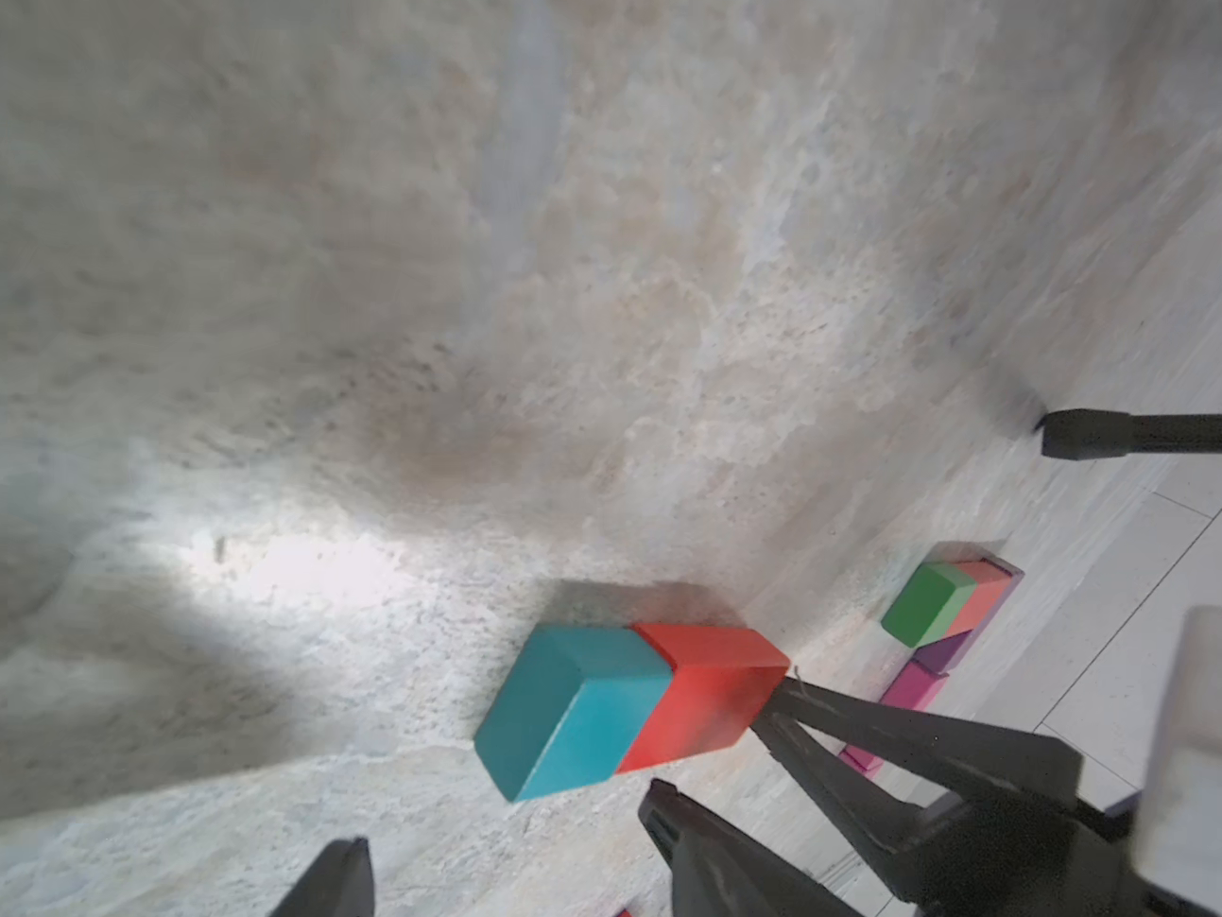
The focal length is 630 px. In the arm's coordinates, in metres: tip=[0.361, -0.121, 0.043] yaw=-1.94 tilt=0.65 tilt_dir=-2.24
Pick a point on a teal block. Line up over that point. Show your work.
Teal block: pixel (572, 710)
Going straight down, the gripper lands at: (431, 718)
Offset right in the picture ≈ 0.021 m
Offset up in the picture ≈ 0.001 m
Picture right, in the arm's axes = (cos(yaw), sin(yaw)) = (cos(-1.94), sin(-1.94)) = (-0.361, -0.933)
Picture up, in the arm's axes = (-sin(yaw), cos(yaw)) = (0.933, -0.361)
Move = offset right × picture right + offset up × picture up = 0.021 × (-0.361, -0.933) + 0.001 × (0.933, -0.361) = (-0.007, -0.020) m
New position = tip + move = (0.361, -0.121) + (-0.007, -0.020) = (0.354, -0.141) m
Distance to move = √((-0.007)² + (-0.020)²) = 0.021 m
Lined up before moving (within 0.02 m)? 0.021 ≥ 0.02, so no
